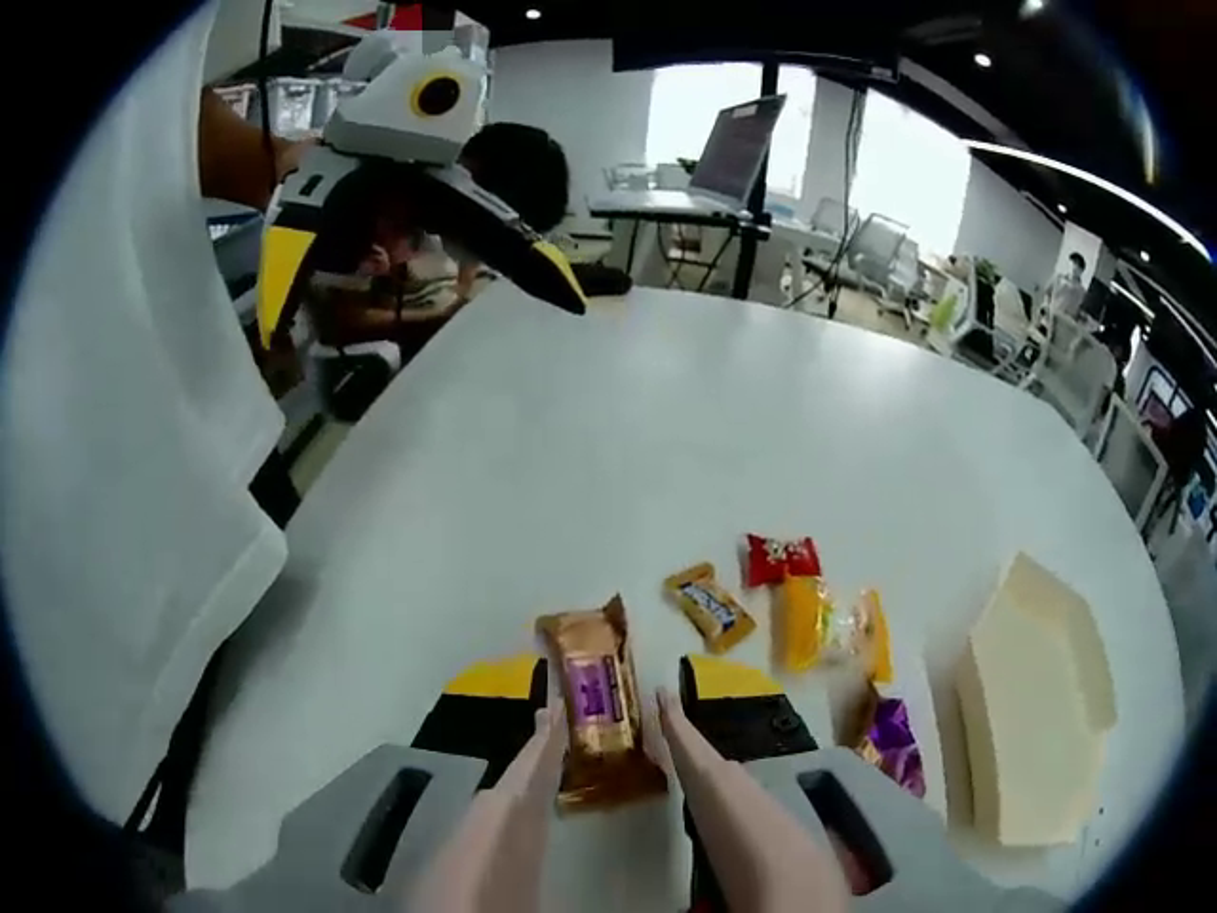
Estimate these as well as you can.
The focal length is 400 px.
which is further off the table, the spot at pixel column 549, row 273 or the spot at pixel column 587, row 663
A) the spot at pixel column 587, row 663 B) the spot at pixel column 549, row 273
B
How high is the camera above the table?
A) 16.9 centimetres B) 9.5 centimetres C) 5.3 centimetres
A
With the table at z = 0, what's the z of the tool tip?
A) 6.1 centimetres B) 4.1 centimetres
B
